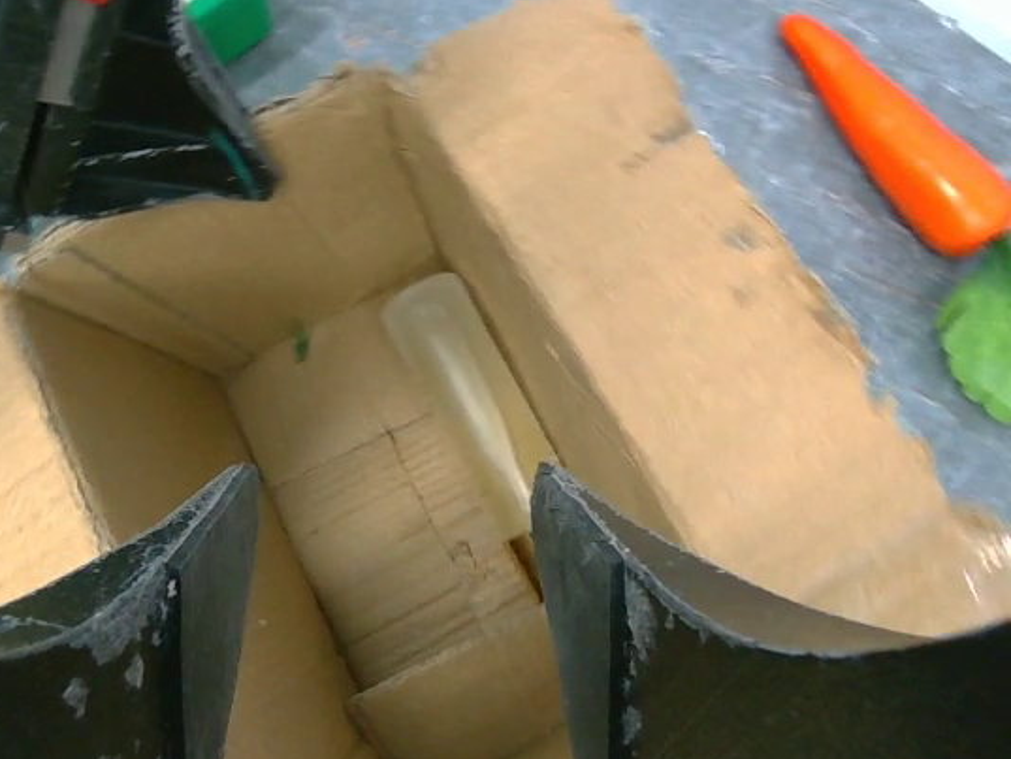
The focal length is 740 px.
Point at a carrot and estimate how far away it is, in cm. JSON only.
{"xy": [946, 189], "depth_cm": 38.5}
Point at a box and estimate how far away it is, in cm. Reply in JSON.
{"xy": [686, 364], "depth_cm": 20.9}
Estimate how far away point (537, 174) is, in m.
0.216
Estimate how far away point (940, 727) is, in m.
0.042
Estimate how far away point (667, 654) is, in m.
0.074
